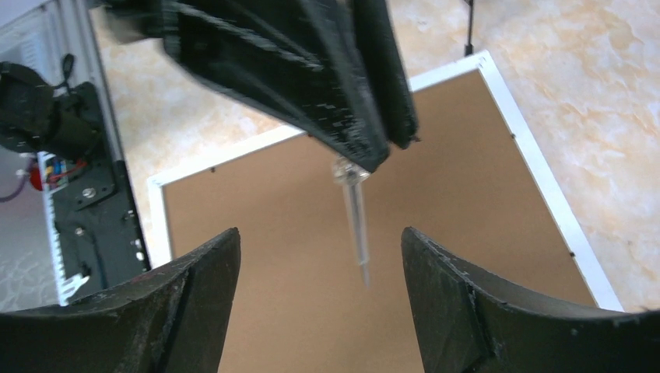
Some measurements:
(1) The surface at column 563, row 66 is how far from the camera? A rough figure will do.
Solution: Roughly 0.38 metres from the viewpoint.
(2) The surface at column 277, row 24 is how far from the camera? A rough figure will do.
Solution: Roughly 0.10 metres from the viewpoint.
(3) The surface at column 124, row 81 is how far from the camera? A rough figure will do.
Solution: Roughly 0.51 metres from the viewpoint.
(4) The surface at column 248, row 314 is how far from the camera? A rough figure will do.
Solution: Roughly 0.37 metres from the viewpoint.
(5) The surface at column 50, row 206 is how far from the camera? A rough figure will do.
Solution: Roughly 0.48 metres from the viewpoint.
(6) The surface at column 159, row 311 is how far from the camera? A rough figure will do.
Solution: Roughly 0.08 metres from the viewpoint.
